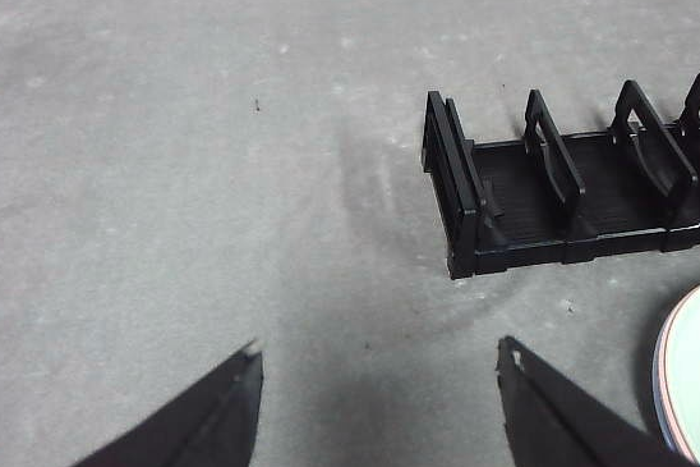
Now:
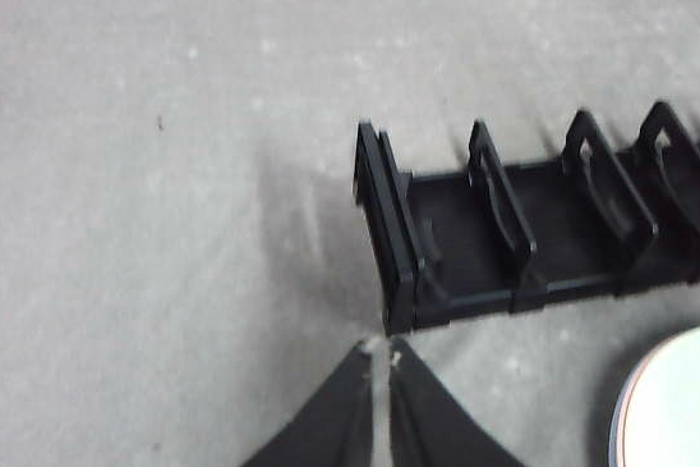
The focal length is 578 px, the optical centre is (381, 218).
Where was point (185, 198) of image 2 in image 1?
[279, 165]
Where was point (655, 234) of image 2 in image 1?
[695, 182]
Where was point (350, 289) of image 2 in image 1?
[419, 239]
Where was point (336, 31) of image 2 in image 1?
[406, 28]
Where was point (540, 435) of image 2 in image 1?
[590, 362]
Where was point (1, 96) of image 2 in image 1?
[127, 84]
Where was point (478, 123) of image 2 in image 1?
[533, 91]
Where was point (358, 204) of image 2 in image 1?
[425, 169]
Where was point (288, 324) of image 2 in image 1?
[366, 265]
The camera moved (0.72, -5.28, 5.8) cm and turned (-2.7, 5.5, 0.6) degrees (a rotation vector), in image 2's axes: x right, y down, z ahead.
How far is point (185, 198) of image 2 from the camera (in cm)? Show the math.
Match in image 1: (279, 165)
Lens distortion: small
Without the rotation = (279, 165) rotated by (2.7, -5.5, -0.6) degrees = (219, 137)
Shift in y = 137 - 198 = -61 px
Pixels from centre = 137 - 218 = -81 px
Depth = (focal length * move down - pixels from centre * move ahead) / shift = (578 * (-5.28) - (-81) * 5.8) / (-61) = (-3051.84 - (-469.8)) / (-61) = -2582.04 / (-61) = 42.3 cm
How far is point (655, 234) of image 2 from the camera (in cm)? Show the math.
Match in image 1: (695, 182)
Lens distortion: small
Without the rotation = (695, 182) rotated by (2.7, -5.5, -0.6) degrees = (627, 154)
Shift in y = 154 - 234 = -80 px
Pixels from centre = 154 - 218 = -64 px
Depth = (focal length * move down - pixels from centre * move ahead) / shift = (578 * (-5.28) - (-64) * 5.8) / (-80) = (-3051.84 - (-371.2)) / (-80) = -2680.64 / (-80) = 33.5 cm
